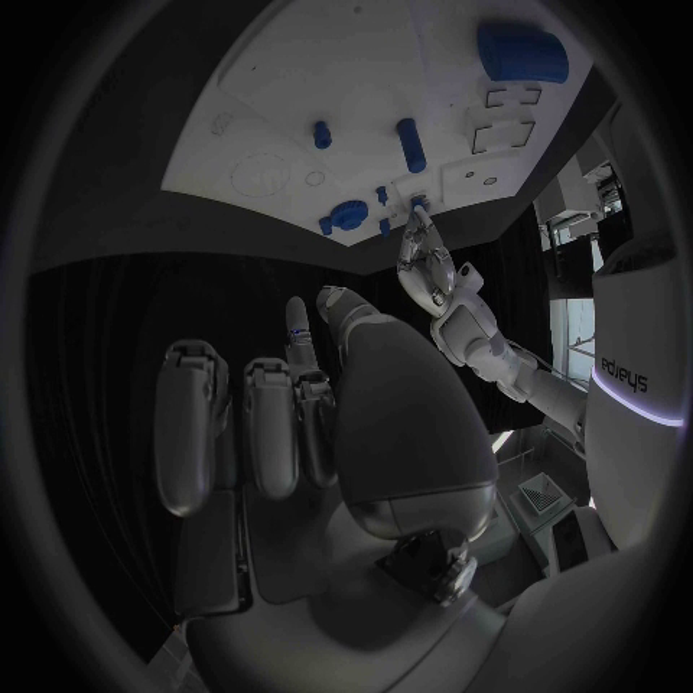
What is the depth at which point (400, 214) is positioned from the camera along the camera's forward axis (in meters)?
0.318

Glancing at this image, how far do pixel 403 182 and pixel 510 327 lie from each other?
147.3cm

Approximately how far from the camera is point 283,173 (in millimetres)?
170

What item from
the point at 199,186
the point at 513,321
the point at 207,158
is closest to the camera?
the point at 207,158

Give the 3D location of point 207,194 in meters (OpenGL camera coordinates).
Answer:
(-0.145, 0.129, -0.152)

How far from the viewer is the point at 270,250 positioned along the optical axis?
1.189 feet

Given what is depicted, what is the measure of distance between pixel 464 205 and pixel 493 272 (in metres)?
1.273

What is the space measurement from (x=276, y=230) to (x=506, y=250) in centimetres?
163.7

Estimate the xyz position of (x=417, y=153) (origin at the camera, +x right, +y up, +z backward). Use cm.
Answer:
(6.0, 12.2, -11.8)

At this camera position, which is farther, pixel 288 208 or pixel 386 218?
pixel 386 218

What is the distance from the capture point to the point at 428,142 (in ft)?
0.500

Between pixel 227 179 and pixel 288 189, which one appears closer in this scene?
pixel 227 179

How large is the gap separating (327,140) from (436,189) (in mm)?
219

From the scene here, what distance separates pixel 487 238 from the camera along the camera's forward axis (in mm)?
553

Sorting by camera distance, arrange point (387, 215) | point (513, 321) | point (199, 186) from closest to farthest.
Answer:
point (199, 186) → point (387, 215) → point (513, 321)

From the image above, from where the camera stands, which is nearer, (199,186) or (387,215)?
(199,186)

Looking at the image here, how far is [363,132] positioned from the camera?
0.125 meters

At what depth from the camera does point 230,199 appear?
178 mm

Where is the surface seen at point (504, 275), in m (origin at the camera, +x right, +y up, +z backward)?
(1.219, 0.422, -1.119)

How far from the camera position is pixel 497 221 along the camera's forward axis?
1.280 ft

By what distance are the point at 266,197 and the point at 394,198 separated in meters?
0.193

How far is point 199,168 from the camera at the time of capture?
11.7 centimetres

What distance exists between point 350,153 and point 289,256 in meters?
0.303
